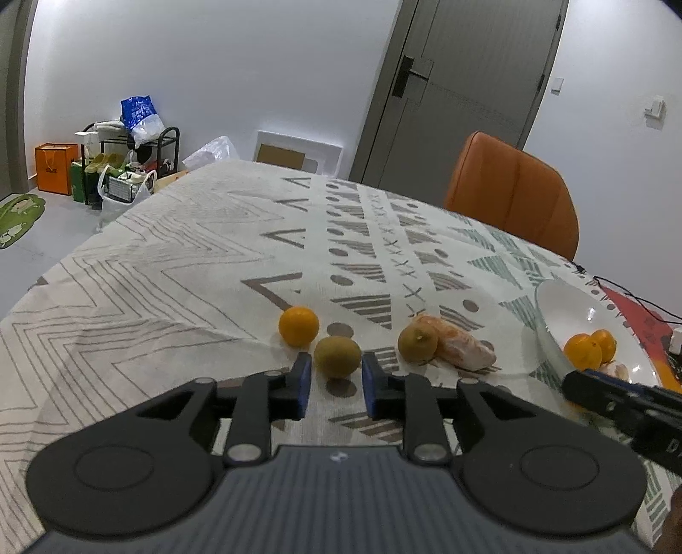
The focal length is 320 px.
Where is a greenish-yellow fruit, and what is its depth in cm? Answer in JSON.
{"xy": [338, 356], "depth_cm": 17.0}
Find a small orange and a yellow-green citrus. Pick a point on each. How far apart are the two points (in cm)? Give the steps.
Small orange: pixel (299, 325), depth ≈ 19.0 cm
Yellow-green citrus: pixel (418, 343), depth ≈ 20.1 cm
Difference in the image plane ≈ 7.7 cm
Depth difference = 20.1 − 19.0 = 1.1 cm
Total distance = √(difference in the image plane² + depth difference²) = √(7.7² + 1.1²) = 7.8 cm
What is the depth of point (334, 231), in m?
0.331
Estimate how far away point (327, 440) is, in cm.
15.0
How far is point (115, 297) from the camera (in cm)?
17.9
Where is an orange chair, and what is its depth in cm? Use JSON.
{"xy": [512, 192], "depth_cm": 73.5}
